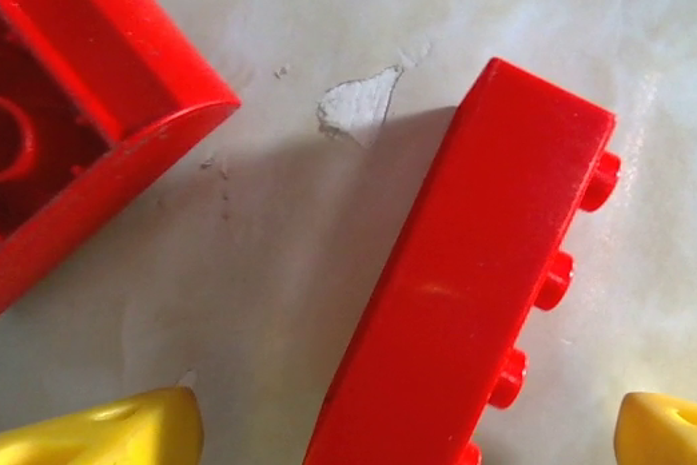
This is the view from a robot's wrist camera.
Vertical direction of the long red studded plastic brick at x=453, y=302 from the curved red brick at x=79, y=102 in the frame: down
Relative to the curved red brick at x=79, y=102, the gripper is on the right.
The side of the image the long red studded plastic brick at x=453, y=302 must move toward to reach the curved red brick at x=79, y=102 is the left.
